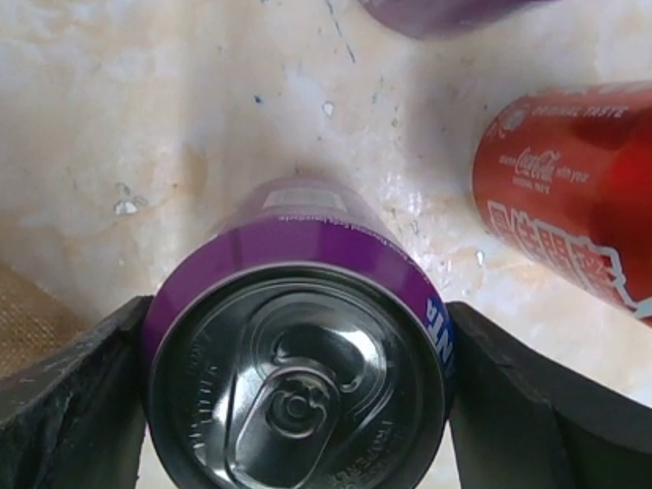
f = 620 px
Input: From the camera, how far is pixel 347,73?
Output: Roughly 22.9 cm.
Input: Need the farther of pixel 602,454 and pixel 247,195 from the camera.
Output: Pixel 247,195.
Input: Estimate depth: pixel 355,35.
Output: Roughly 22.6 cm.
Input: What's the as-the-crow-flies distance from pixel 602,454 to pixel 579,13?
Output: Roughly 20.7 cm.
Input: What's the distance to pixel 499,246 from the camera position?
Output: Roughly 24.9 cm.
